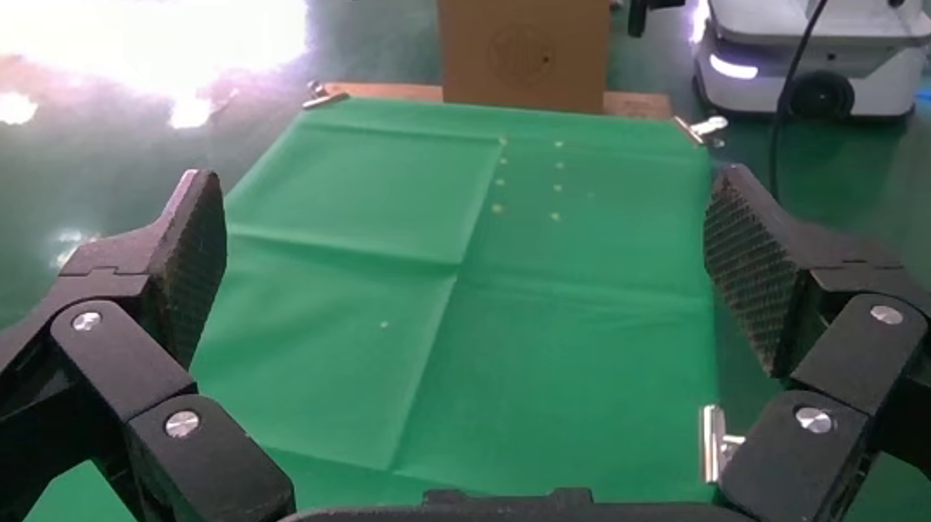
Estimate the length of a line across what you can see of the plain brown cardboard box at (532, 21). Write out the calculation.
Real size: about 38.9 cm
Edge pixels: (438, 14), (610, 28)
Size in the image = sqrt((610 - 438)^2 + (28 - 14)^2) = 173 px
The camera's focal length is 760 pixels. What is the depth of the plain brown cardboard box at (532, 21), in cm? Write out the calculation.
Distance = focal length * real size / size in the image = 760 * 38.9 / 173 = 170.9 cm
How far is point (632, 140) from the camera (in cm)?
104.5
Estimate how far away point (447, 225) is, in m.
0.893
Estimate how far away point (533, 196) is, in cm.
94.0
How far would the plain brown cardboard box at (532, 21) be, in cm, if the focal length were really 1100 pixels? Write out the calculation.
Distance = focal length * real size / size in the image = 1100 * 38.9 / 173 = 247.3 cm
